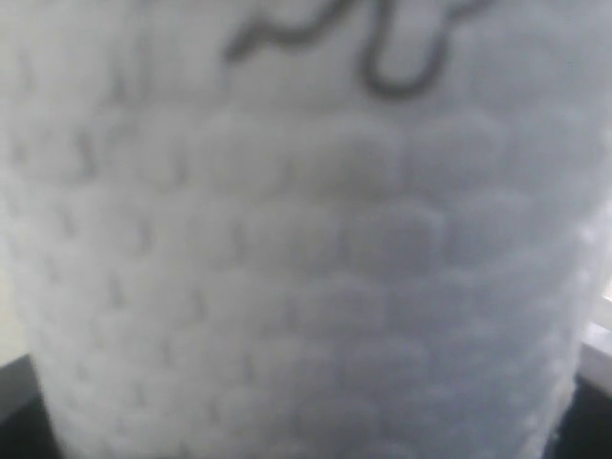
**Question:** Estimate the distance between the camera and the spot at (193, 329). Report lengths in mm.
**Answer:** 52 mm.

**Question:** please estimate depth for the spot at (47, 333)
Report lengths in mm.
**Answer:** 59 mm.

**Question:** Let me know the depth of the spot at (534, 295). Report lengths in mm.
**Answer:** 56 mm.

